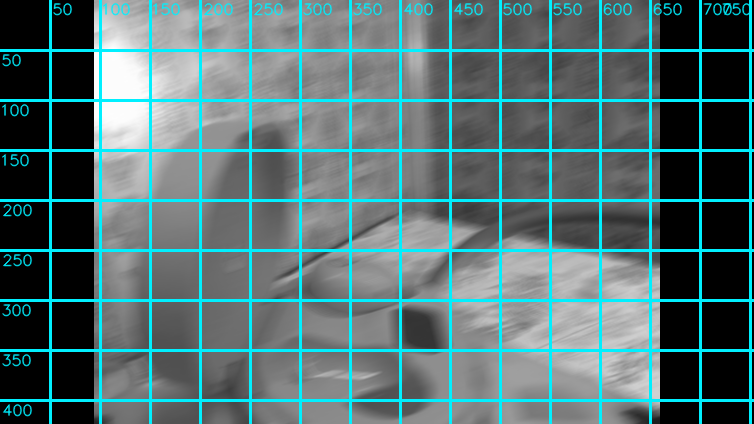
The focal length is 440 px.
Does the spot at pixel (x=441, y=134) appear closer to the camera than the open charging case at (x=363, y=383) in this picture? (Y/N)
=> N
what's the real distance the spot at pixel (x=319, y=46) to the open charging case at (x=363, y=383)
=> roughly 70.2 cm
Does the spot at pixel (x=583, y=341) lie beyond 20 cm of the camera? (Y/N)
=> Y
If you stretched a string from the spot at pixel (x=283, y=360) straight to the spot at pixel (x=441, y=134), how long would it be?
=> roughly 85.4 cm
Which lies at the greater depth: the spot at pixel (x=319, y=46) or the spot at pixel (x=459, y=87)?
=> the spot at pixel (x=459, y=87)
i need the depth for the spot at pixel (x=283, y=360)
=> roughly 7.1 cm
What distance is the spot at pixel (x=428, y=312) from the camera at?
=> roughly 8.8 cm
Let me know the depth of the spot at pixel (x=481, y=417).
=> roughly 6.4 cm
